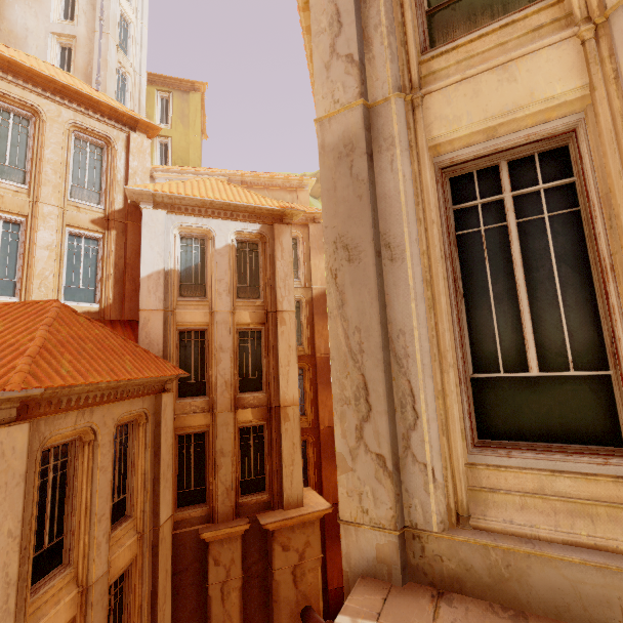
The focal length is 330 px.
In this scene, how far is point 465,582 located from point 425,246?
8.75 ft

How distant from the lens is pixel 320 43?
3510 millimetres

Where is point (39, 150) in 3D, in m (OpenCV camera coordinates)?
(-9.39, -5.58, 11.25)

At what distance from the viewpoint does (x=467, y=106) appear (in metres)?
2.98

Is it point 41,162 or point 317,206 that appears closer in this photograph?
point 41,162

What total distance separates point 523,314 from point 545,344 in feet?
1.00

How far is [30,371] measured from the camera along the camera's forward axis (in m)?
5.77

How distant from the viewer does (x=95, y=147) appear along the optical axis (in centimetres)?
1291

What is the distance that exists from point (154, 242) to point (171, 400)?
583cm

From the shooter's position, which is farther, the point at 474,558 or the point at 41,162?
the point at 41,162

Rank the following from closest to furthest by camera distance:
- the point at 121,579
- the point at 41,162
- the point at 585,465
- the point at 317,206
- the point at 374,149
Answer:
1. the point at 585,465
2. the point at 374,149
3. the point at 121,579
4. the point at 41,162
5. the point at 317,206

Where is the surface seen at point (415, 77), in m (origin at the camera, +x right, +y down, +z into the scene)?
(1.02, -2.30, 3.22)

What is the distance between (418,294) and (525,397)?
124 cm

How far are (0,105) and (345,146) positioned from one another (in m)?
14.1

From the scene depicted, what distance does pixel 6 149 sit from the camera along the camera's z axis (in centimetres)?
1089

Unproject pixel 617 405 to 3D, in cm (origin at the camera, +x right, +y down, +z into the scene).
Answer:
(232, 71, 251)

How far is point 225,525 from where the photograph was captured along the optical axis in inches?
460

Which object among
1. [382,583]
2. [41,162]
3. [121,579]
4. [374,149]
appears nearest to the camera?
[382,583]

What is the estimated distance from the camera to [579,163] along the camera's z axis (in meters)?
2.73

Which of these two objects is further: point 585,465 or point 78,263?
point 78,263

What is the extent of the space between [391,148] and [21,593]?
9.02 m

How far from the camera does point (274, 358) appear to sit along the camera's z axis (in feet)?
44.3

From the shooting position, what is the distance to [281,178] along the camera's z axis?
22284 mm
